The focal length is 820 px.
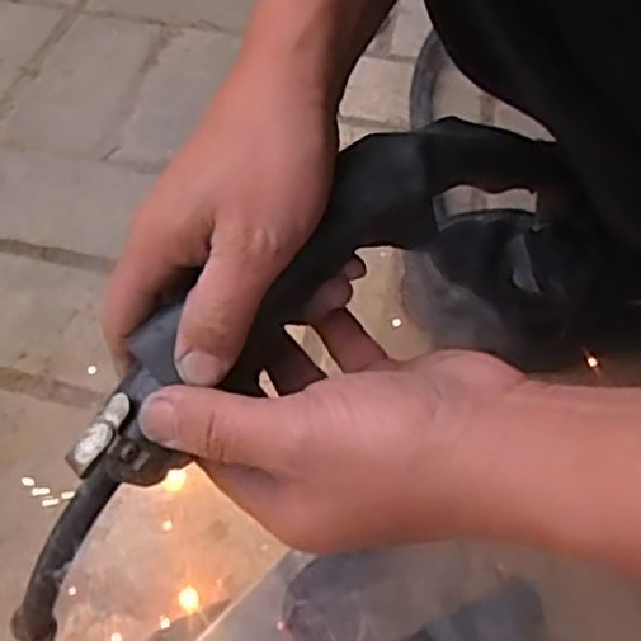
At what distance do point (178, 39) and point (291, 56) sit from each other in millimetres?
486

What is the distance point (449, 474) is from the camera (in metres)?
0.262

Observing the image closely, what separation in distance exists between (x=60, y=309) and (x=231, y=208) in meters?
0.309

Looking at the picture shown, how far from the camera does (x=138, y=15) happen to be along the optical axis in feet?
2.455

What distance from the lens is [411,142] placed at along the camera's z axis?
0.332 metres

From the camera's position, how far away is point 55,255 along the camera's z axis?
57.4cm

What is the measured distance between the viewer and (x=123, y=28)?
2.407ft

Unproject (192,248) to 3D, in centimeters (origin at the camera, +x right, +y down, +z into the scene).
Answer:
(-4.6, -2.6, 28.7)

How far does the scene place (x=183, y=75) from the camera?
706mm

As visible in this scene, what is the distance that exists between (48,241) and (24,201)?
0.048 meters

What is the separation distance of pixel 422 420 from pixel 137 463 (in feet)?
0.347

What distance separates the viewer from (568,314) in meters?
0.510

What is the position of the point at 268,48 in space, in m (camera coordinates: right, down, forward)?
(-0.019, -0.100, 0.290)

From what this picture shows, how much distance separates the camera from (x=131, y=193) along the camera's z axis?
61.1cm

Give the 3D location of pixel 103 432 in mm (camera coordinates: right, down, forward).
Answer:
(-78, 38, 297)

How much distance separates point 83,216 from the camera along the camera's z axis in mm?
598

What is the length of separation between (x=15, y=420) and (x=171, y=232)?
0.888ft
